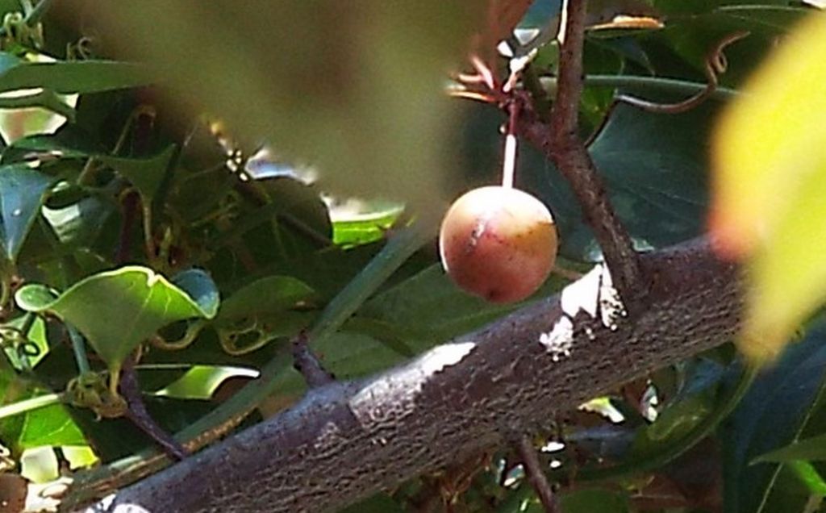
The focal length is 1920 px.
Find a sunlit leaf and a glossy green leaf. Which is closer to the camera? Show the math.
Sunlit leaf: at (117, 307), depth ≈ 34.1 cm
Glossy green leaf: at (627, 169), depth ≈ 37.5 cm
Compare the depths: 34.1 < 37.5
Answer: sunlit leaf
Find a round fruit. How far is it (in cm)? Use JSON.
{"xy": [498, 243], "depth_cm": 29.5}
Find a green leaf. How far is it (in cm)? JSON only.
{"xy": [429, 310], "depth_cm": 38.7}
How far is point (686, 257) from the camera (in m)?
0.313
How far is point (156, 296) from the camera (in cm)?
33.6
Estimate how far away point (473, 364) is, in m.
0.322
